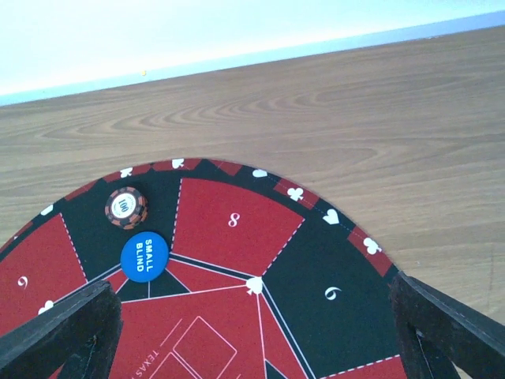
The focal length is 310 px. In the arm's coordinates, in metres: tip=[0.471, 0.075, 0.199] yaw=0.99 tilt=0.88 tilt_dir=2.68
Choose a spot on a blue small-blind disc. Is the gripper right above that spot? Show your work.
Blue small-blind disc: pixel (144, 254)
Where the gripper would land: (288, 315)
Offset right in the picture ~ -0.134 m
Offset up in the picture ~ 0.055 m
Picture right, in the arm's axes = (cos(yaw), sin(yaw)) = (cos(0.99), sin(0.99)) = (0.549, 0.836)
Picture up, in the arm's axes = (-sin(yaw), cos(yaw)) = (-0.836, 0.549)
Move = offset right * picture right + offset up * picture up = -0.134 * (0.549, 0.836) + 0.055 * (-0.836, 0.549) = (-0.120, -0.082) m
Target = tip + move = (0.471, 0.075) + (-0.120, -0.082) = (0.351, -0.007) m
Length of the move = sqrt((-0.120)**2 + (-0.082)**2) = 0.145 m
Lined up (within 0.02 m)? 0.145 >= 0.02, so no
